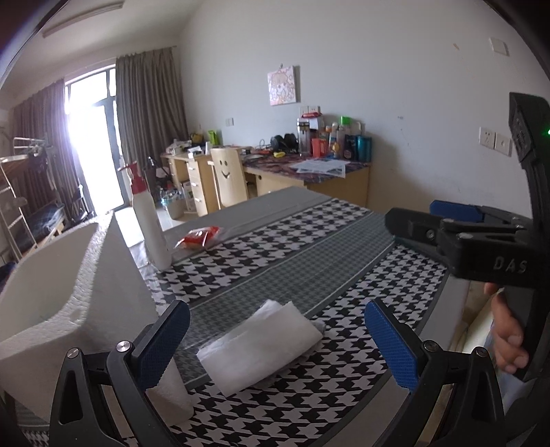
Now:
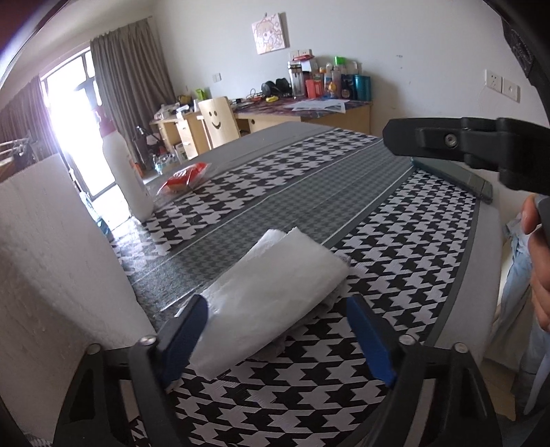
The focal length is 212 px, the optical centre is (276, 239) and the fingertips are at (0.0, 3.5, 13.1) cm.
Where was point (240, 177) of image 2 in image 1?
[247, 245]
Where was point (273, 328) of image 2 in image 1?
[267, 369]
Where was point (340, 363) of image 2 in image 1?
[310, 394]
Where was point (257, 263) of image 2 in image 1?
[259, 324]
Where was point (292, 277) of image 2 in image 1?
[283, 336]
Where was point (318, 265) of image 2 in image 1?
[301, 330]
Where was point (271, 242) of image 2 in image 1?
[271, 310]
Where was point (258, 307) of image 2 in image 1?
[258, 354]
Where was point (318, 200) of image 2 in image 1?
[308, 276]
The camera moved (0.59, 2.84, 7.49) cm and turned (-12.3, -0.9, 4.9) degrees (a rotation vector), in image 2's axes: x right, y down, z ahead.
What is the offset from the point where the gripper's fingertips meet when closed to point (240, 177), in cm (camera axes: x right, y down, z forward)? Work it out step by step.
Same point in image 1: (247, 245)
Lens distortion: too large to triangulate
Depth by eye ≈ 32.2 cm
Right of the camera ≈ -5.7 cm
Down from the camera ≈ -9.8 cm
Offset = (right, down, depth) - fingertips = (-5.7, -9.8, 32.2) - (0.0, 3.5, 13.1) = (-5.7, -13.3, 19.1) cm
If I closed now, would that point be between the fingertips? no
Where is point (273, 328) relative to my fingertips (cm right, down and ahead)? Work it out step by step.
Same point in image 1: (267, 369)
Lens distortion: too large to triangulate
Depth by eye ≈ 11.4 cm
Right of the camera ≈ -0.2 cm
Down from the camera ≈ 5.1 cm
Offset = (right, down, depth) - fingertips = (-0.2, 5.1, 11.4) - (0.0, 3.5, 13.1) = (-0.2, 1.6, -1.7) cm
If I closed now, would that point be between the fingertips? maybe
